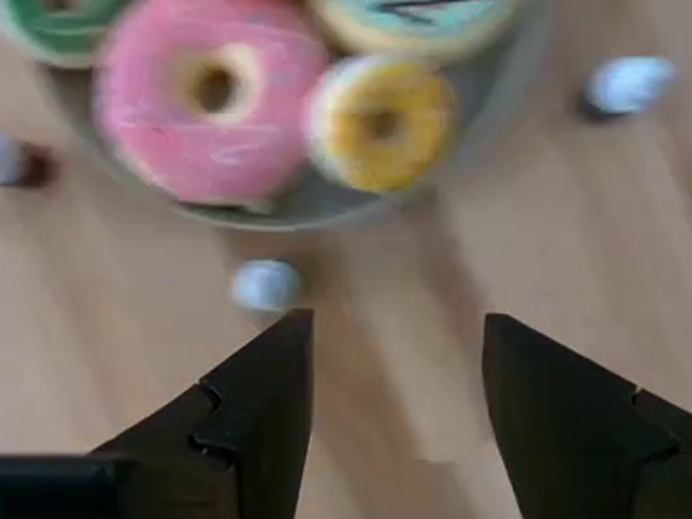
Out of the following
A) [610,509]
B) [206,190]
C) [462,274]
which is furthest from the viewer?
[462,274]

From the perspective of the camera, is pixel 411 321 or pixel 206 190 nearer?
pixel 206 190

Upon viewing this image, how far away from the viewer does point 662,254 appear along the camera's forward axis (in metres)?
0.222

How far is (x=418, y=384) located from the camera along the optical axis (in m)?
0.230

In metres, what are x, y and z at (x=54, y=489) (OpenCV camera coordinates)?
(-0.018, 0.014, 0.036)

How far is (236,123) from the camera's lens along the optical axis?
0.198 m

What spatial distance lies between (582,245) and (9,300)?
0.756 feet

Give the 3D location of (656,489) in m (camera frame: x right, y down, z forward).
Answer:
(0.031, 0.023, 0.059)

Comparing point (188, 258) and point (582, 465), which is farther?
point (188, 258)

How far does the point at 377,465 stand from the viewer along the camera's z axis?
0.761 feet

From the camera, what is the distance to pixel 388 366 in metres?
0.231

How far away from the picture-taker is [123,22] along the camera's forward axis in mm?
209

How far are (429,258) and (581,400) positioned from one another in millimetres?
157

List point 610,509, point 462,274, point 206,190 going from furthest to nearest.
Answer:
point 462,274, point 206,190, point 610,509

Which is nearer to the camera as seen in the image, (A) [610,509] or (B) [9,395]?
(A) [610,509]

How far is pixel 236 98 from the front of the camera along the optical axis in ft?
0.676

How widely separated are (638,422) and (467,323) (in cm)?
16.2

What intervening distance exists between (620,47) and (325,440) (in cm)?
19.2

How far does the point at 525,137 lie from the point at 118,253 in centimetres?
16.8

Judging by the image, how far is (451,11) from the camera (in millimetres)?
191

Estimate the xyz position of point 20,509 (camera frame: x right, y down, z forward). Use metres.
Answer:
(-0.020, 0.015, 0.036)

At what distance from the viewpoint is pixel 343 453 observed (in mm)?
233

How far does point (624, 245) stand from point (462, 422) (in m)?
0.093
